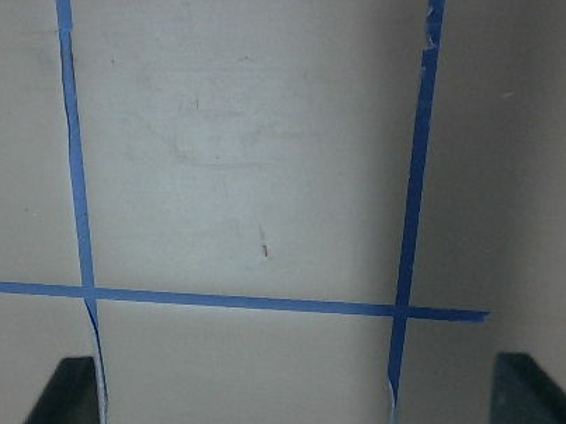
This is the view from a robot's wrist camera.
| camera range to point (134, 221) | 47.3 cm |
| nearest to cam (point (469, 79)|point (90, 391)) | point (90, 391) |
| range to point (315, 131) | 44.0 cm |
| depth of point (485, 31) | 41.2 cm |
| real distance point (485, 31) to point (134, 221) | 26.8 cm |
